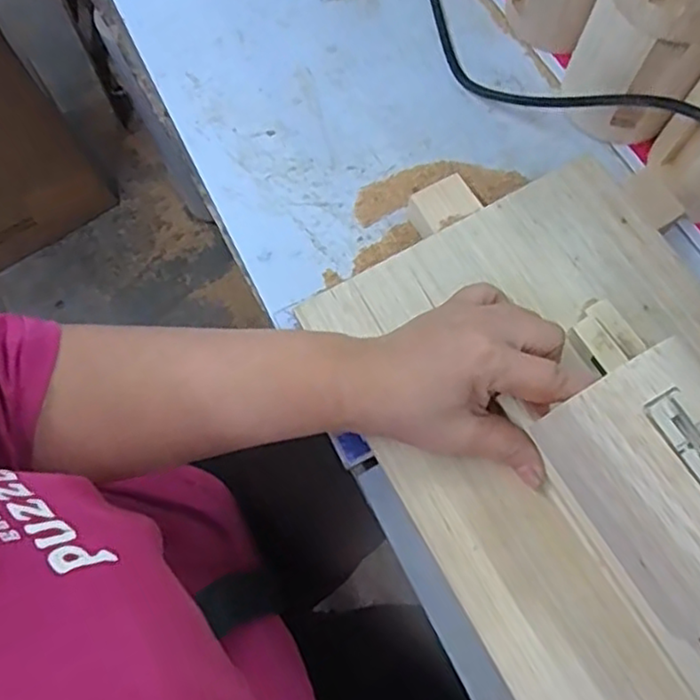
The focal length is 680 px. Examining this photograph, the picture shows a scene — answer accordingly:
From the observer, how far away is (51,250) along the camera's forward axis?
3.882 ft

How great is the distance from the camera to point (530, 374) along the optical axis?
315mm

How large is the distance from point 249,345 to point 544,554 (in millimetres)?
174

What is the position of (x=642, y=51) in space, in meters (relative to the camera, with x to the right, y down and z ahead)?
(0.166, -0.170, 0.369)

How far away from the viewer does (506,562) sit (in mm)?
342

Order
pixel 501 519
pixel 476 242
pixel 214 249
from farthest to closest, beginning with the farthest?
pixel 214 249 → pixel 476 242 → pixel 501 519

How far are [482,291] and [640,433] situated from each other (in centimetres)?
11.8

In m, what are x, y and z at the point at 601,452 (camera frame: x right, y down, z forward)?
(0.104, 0.041, 0.289)

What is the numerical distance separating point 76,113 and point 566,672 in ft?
4.29

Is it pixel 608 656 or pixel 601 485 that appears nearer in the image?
pixel 601 485

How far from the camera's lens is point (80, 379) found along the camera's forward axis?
0.973 feet

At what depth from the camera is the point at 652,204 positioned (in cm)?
40.6

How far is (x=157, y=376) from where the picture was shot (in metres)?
0.30

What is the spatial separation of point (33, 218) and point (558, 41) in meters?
0.93

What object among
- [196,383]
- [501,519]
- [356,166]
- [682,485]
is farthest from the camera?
[356,166]

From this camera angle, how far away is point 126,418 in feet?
0.98

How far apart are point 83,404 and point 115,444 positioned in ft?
0.07

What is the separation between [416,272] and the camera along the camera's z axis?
1.296ft

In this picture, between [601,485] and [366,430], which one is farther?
[366,430]

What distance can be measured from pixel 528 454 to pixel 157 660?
19.8 centimetres

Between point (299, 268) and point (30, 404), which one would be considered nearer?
point (30, 404)

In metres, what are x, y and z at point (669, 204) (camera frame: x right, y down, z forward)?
(0.192, -0.089, 0.404)

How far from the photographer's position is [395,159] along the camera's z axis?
45.0 centimetres
